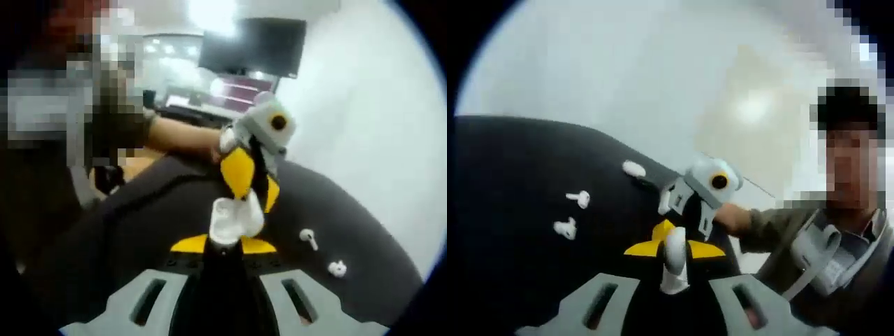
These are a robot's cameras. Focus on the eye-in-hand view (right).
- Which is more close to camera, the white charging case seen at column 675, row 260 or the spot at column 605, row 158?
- the white charging case seen at column 675, row 260
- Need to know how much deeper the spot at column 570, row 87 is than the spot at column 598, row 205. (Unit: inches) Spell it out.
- nine inches
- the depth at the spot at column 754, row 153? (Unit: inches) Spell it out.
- twenty-eight inches
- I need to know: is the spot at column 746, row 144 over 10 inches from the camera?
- yes
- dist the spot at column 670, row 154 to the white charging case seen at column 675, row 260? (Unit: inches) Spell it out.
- twenty-seven inches
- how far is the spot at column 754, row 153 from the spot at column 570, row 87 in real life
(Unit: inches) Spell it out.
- thirty-seven inches
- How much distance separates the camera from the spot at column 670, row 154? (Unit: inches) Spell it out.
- thirty inches
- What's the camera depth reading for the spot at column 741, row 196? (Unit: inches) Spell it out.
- thirty inches
